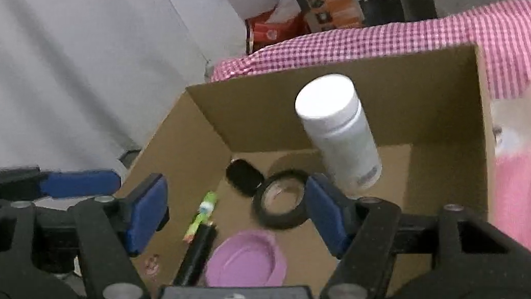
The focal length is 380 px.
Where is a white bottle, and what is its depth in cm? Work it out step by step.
Pixel: (340, 133)
Endpoints: (315, 148), (368, 121)
Apparent size = √((368 − 315)² + (148 − 121)²) = 59 px
True size ≈ 5.1 cm
Distance = focal length × true size / apparent size = 380 × 5.1 / 59 = 32.8 cm
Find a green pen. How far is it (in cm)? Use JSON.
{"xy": [203, 213], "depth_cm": 41.0}
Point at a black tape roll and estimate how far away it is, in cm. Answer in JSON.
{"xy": [280, 200], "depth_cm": 38.2}
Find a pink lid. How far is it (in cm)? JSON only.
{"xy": [245, 260], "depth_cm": 34.2}
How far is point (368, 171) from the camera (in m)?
0.333
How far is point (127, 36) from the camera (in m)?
1.376
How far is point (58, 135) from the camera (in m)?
1.179
